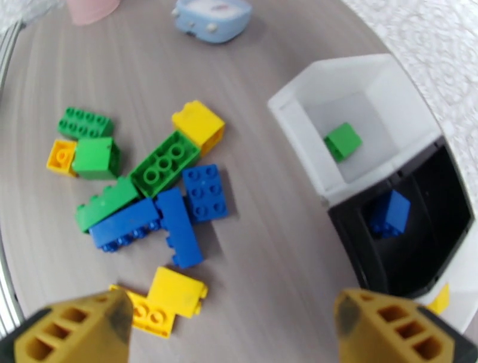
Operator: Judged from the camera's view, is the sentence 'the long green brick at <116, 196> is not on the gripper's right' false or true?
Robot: True
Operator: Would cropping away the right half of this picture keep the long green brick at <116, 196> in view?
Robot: Yes
